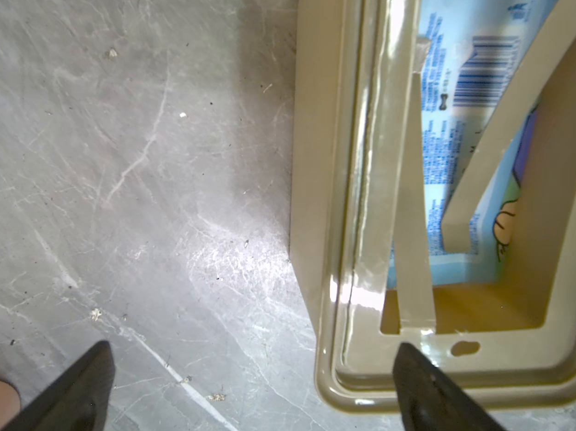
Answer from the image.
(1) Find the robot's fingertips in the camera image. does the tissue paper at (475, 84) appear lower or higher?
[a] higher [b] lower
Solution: a
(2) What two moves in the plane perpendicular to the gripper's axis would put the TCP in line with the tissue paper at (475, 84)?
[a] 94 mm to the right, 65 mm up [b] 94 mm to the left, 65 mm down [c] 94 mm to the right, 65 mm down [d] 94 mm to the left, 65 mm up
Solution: a
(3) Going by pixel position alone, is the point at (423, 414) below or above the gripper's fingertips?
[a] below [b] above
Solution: a
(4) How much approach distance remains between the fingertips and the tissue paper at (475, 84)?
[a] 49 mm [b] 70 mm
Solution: b
